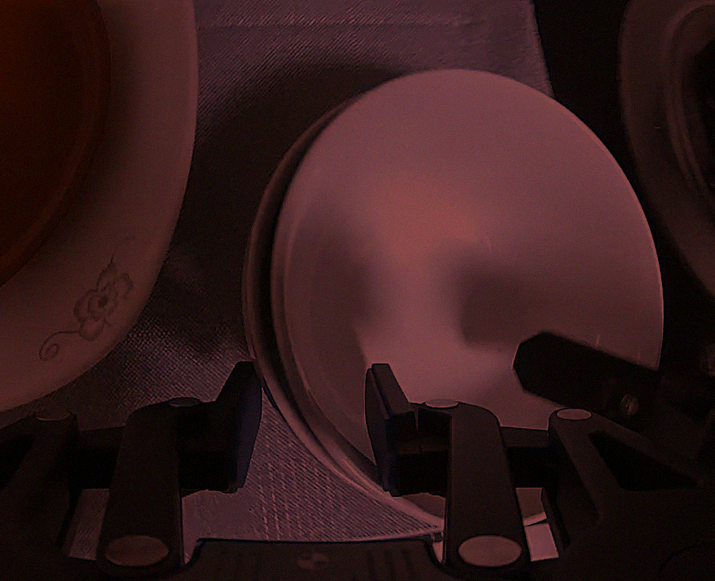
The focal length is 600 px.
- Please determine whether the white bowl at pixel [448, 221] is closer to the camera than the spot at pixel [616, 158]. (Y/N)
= Y.
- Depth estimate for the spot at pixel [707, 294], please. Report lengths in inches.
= 9.6
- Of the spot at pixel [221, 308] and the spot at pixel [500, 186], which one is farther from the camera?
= spot at pixel [221, 308]
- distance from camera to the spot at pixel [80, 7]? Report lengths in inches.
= 6.6
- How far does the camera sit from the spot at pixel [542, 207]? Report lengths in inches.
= 6.6
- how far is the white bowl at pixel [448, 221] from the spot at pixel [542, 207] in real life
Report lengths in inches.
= 1.1
